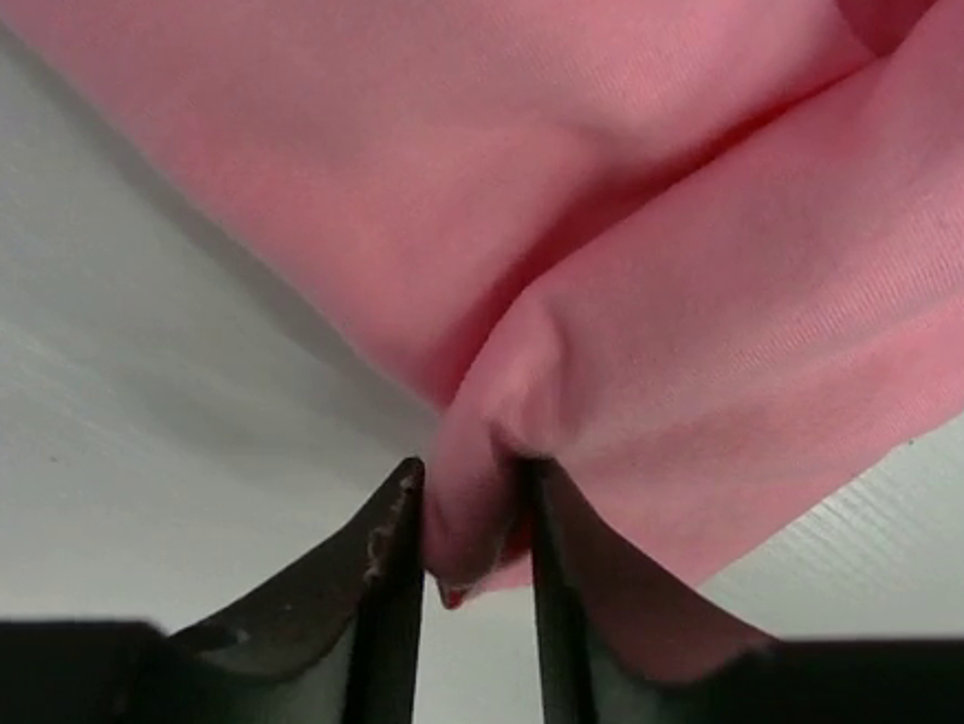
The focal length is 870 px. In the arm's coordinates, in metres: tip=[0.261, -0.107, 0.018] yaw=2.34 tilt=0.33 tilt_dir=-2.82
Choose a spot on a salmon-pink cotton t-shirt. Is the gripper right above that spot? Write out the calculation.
Salmon-pink cotton t-shirt: at (318, 100)
Where the gripper would land: (471, 474)
Gap right in the picture ≈ -0.019 m
Gap up in the picture ≈ 0.065 m
Picture right, in the arm's axes = (cos(yaw), sin(yaw)) = (cos(2.34), sin(2.34)) = (-0.696, 0.718)
Picture up, in the arm's axes = (-sin(yaw), cos(yaw)) = (-0.718, -0.696)
Move = gap right × picture right + gap up × picture up = -0.019 × (-0.696, 0.718) + 0.065 × (-0.718, -0.696) = (-0.033, -0.059) m
Target = tip + move = (0.261, -0.107) + (-0.033, -0.059) = (0.228, -0.166) m
Distance to move = √((-0.033)² + (-0.059)²) = 0.068 m
Lined up (within 0.02 m)? 0.068 ≥ 0.02, so no
